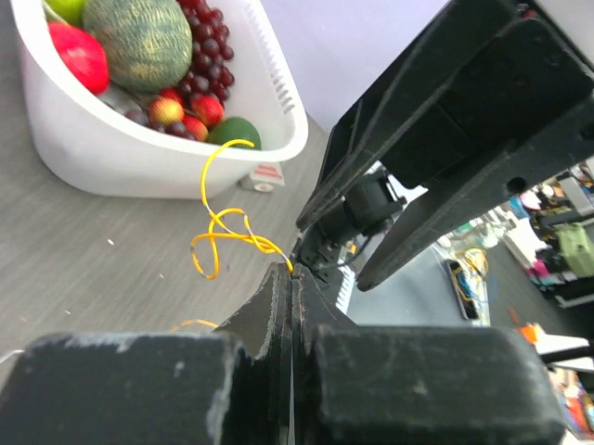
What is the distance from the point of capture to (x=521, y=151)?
0.496ft

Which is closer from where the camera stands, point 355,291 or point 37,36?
point 37,36

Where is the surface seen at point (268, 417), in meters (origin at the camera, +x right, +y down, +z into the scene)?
(-0.005, 0.035, 0.065)

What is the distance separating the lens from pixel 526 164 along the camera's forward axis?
0.500 ft

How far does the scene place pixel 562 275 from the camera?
13.086 ft

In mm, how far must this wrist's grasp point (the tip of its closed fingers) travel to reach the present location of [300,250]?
401

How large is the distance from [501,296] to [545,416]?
3.883 metres

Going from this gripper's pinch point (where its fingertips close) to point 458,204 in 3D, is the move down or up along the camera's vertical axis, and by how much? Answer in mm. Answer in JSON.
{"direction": "up", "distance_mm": 27}

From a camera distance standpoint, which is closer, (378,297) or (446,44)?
(446,44)

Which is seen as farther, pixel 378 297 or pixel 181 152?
pixel 378 297

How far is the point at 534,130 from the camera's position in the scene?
15.4cm

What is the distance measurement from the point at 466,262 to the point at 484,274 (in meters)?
0.111

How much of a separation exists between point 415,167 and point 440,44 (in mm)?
71

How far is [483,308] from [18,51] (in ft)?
3.320

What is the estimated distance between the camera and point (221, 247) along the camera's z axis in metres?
0.463

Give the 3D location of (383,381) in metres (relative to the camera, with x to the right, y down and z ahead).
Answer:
(0.007, 0.014, 0.031)

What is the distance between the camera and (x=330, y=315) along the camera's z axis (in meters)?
0.088

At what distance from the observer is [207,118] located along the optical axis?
445mm

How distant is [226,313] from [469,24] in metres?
0.370

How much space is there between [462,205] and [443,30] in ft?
0.238

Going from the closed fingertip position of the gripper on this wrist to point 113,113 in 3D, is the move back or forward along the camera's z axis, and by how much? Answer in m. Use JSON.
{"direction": "forward", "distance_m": 0.116}

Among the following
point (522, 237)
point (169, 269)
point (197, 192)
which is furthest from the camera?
point (522, 237)

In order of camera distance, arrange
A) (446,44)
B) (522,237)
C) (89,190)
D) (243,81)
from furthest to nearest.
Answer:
(522,237)
(243,81)
(89,190)
(446,44)

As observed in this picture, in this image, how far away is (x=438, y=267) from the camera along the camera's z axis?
86.9 centimetres

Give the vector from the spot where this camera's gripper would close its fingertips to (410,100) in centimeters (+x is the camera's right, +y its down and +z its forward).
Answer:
(5.1, -7.1, 0.5)

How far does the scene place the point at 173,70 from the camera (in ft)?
1.398

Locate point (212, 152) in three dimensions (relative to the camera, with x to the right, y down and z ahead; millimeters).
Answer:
(-77, -65, 327)
